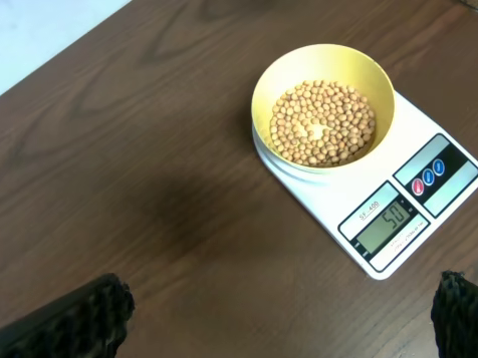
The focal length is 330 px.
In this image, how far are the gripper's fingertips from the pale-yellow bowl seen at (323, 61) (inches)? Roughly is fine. 10in
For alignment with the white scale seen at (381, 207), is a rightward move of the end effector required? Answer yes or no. yes
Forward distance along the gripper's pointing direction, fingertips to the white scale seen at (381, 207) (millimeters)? 189mm
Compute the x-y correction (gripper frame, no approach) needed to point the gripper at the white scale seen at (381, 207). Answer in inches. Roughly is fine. 4in to the right, then 3in down
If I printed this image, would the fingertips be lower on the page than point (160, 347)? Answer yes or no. no
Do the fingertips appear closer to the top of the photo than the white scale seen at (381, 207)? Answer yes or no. no
